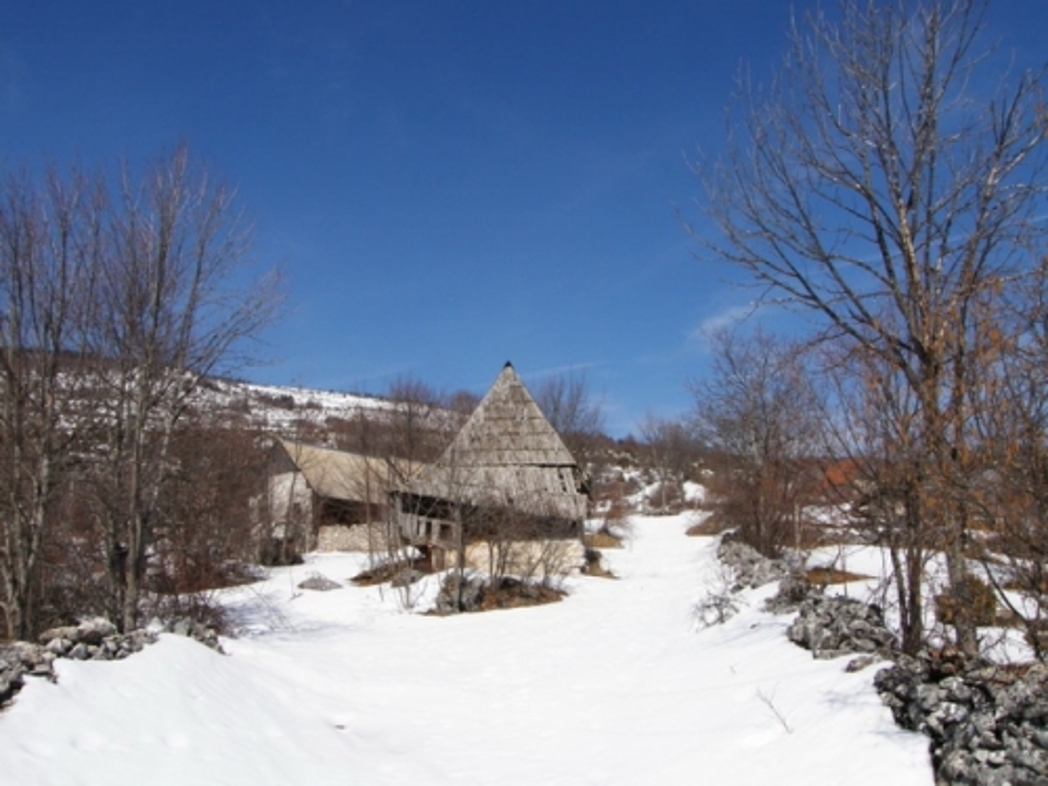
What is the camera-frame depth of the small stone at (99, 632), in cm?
686.5
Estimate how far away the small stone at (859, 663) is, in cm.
650.0
